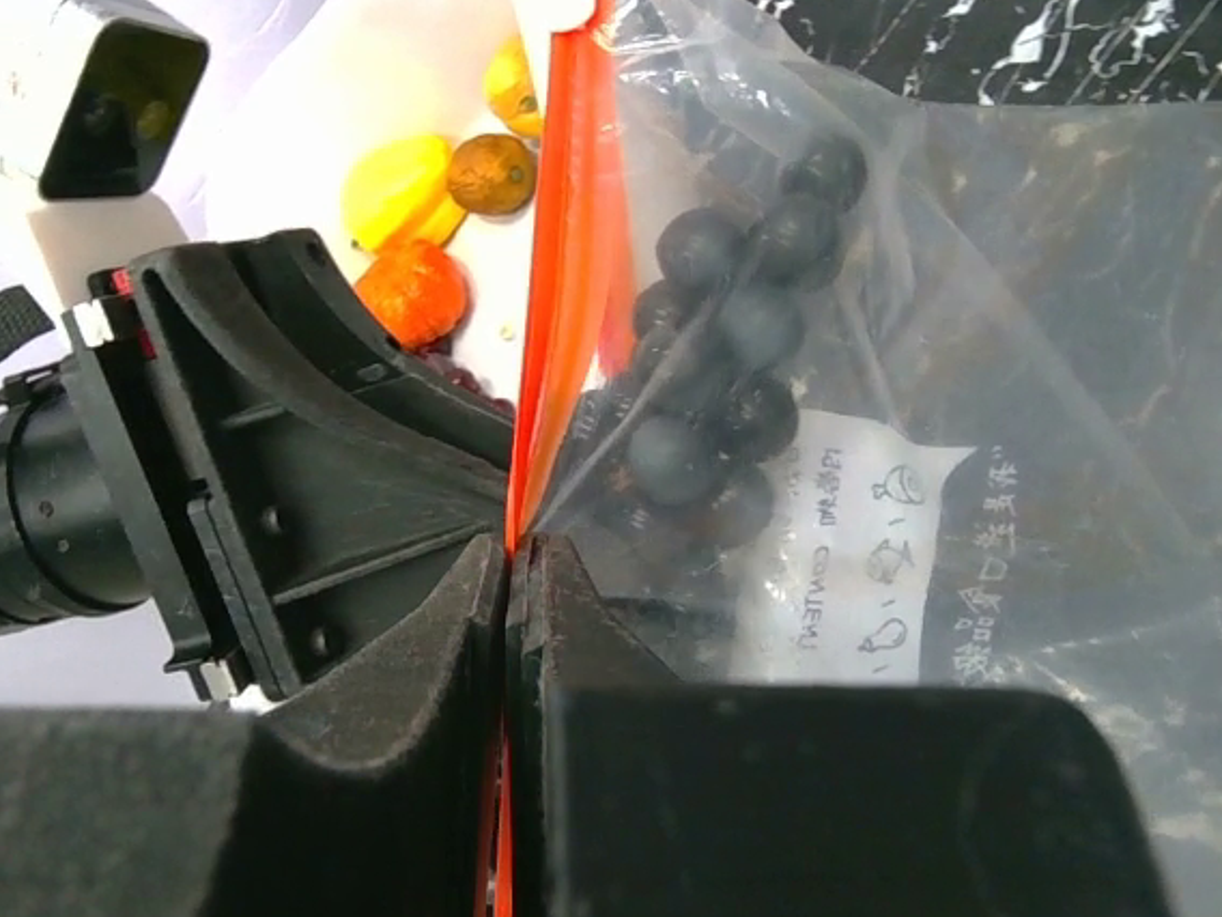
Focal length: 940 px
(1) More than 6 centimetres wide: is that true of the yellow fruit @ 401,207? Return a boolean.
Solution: True
